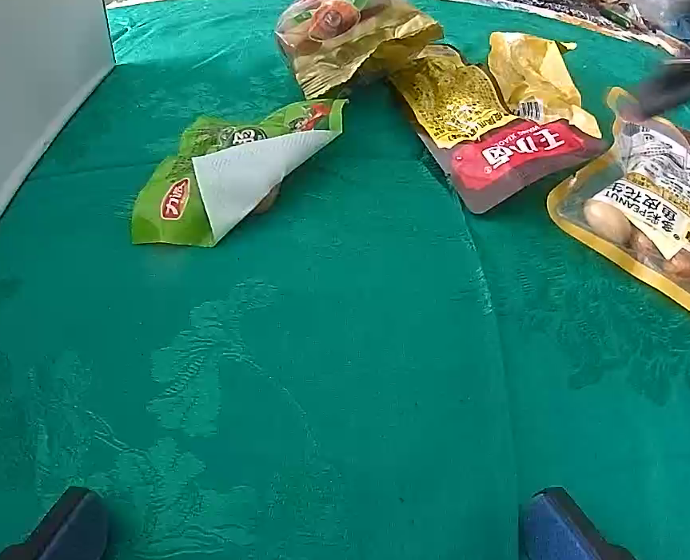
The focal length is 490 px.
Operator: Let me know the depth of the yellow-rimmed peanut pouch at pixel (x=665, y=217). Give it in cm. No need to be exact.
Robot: Approx. 16 cm.
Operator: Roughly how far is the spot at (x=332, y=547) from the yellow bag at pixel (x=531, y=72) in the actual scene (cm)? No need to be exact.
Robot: Approx. 27 cm.
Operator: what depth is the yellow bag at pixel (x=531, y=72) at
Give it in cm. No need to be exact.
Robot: Approx. 26 cm.
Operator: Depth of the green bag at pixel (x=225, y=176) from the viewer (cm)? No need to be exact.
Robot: Approx. 17 cm.
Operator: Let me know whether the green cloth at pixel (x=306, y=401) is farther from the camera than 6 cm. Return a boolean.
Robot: True
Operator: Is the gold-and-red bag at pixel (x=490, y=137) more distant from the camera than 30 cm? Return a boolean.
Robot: False
